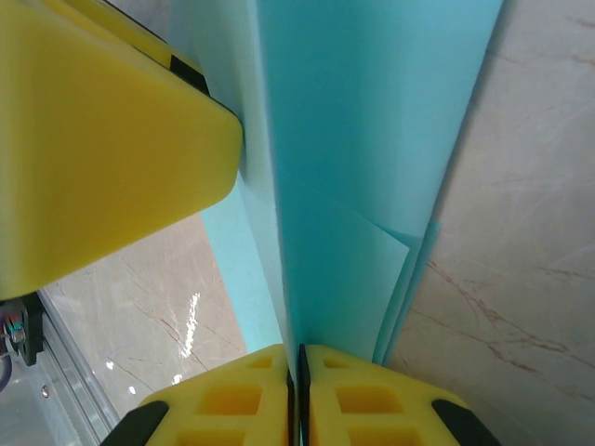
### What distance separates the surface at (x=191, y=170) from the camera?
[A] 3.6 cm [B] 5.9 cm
B

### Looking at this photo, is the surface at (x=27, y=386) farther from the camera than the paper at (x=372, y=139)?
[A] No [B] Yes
B

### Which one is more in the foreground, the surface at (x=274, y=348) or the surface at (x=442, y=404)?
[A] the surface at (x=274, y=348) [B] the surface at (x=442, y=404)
B

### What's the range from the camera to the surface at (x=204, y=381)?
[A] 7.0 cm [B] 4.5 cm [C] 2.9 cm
A

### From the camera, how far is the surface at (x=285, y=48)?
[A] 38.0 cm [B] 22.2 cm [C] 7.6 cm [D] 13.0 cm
C

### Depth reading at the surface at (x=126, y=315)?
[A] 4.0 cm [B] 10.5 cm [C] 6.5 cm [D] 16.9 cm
D

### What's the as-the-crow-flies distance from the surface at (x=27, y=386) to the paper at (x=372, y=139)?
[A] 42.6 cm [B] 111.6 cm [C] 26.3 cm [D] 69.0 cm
A

